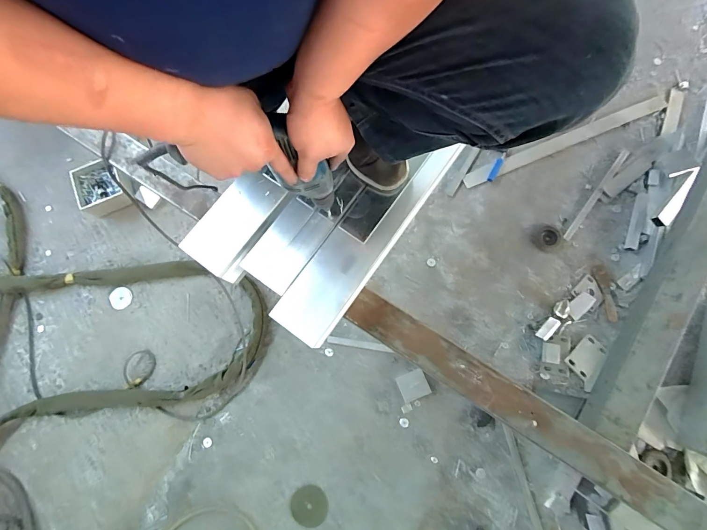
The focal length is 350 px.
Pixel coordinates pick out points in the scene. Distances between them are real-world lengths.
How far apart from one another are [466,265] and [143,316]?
1115mm

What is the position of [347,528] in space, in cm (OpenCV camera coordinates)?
(-1.9, 77.9, 103.5)

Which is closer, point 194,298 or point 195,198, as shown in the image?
point 195,198

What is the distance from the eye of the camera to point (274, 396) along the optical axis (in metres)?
1.139

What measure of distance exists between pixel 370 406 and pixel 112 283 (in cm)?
98.0

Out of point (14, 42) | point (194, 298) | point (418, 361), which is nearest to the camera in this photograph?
point (14, 42)

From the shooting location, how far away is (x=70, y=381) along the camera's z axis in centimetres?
116.7

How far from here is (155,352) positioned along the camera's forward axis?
3.809ft

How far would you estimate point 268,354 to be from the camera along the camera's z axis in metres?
1.161

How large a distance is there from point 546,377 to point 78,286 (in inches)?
63.58

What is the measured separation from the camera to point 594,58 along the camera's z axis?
285mm

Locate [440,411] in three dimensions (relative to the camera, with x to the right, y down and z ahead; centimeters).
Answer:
(27.5, 46.3, 110.8)

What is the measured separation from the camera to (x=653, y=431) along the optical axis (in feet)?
3.634

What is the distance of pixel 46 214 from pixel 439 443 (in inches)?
63.26

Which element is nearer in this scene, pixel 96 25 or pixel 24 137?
pixel 96 25

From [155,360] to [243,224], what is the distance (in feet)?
2.469

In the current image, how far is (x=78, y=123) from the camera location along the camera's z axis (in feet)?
0.905

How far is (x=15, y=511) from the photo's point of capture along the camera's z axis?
41.97 inches

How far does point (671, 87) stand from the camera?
50.47 inches

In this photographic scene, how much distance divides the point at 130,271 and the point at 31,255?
15.15 inches

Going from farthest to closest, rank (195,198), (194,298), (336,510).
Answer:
(194,298)
(336,510)
(195,198)

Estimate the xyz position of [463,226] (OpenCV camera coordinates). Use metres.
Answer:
(0.388, -0.136, 1.236)

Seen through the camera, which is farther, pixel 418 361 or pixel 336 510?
pixel 336 510
